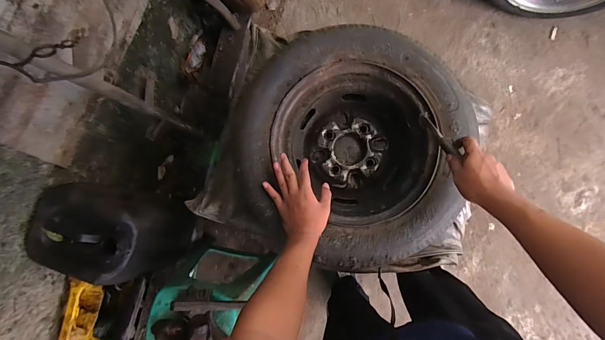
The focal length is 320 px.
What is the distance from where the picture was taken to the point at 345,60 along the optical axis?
2.171ft

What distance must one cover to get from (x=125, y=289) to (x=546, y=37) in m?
1.788

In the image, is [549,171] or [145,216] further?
[549,171]

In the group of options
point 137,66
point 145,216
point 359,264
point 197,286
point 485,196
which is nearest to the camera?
point 485,196

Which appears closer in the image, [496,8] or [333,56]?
[333,56]

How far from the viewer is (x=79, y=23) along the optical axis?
0.830 metres

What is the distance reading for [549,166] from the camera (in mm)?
1229

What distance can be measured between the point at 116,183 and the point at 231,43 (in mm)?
659

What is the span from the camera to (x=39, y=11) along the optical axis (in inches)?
28.46

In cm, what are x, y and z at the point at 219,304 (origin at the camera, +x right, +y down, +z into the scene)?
(-21.7, 35.2, 84.2)

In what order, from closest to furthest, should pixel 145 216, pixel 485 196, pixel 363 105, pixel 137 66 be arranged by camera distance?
1. pixel 485 196
2. pixel 363 105
3. pixel 145 216
4. pixel 137 66

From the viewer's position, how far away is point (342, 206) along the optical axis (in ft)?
2.286

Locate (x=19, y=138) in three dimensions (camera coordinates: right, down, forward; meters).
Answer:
(-0.658, -0.074, 0.749)

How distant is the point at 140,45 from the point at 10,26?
0.430 meters

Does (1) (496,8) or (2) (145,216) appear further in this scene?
(1) (496,8)

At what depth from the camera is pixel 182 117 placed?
1337 millimetres

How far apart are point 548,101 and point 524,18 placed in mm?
339

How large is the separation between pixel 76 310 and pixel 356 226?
0.891 metres

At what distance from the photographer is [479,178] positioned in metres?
0.484

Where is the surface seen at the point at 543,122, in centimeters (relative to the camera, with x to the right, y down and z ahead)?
(92.2, -18.1, 123.1)

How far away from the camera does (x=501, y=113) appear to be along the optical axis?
1.269 m

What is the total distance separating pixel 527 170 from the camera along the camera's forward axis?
1220 mm

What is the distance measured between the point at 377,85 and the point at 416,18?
0.804 metres
